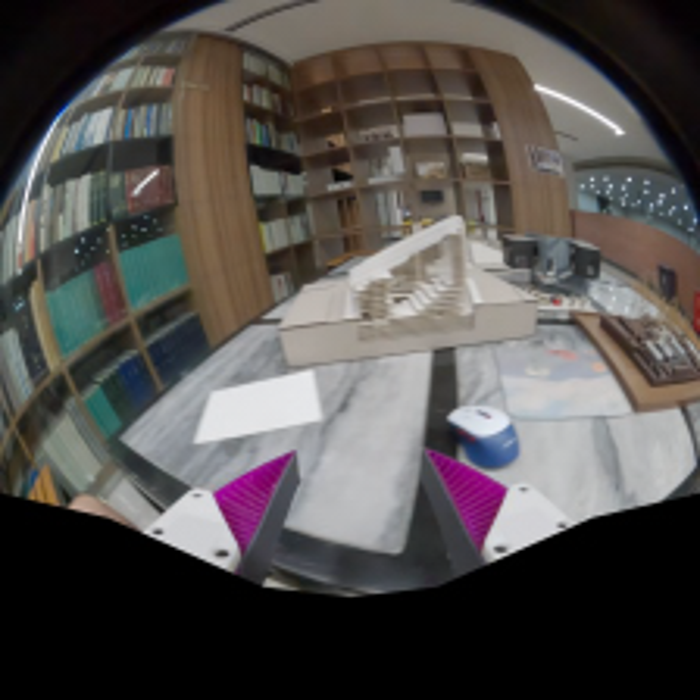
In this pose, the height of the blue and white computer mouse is 37 mm.
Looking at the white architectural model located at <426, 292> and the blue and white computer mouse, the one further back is the white architectural model.
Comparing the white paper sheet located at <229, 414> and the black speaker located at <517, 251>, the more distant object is the black speaker.
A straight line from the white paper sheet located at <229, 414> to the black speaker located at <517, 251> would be 897 mm long.
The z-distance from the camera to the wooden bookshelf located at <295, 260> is 2760 mm.
